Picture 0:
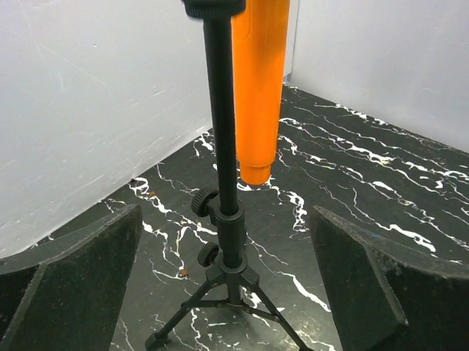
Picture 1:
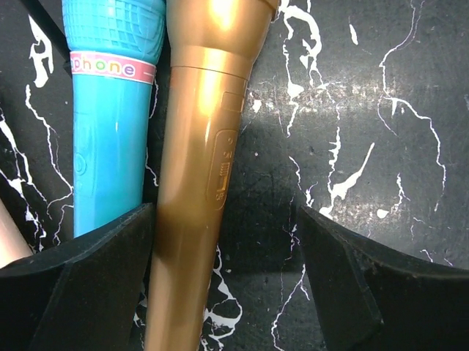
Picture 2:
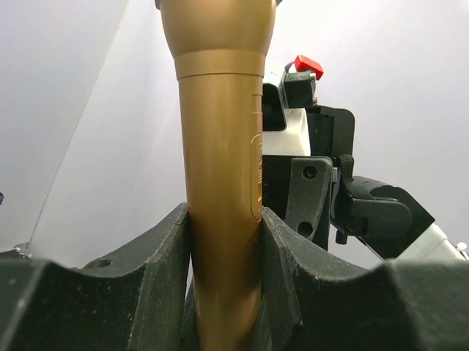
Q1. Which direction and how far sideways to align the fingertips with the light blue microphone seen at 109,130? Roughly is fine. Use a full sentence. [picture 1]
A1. The side-to-side move that centers the gripper on the light blue microphone seen at 109,130 is 2 inches to the left.

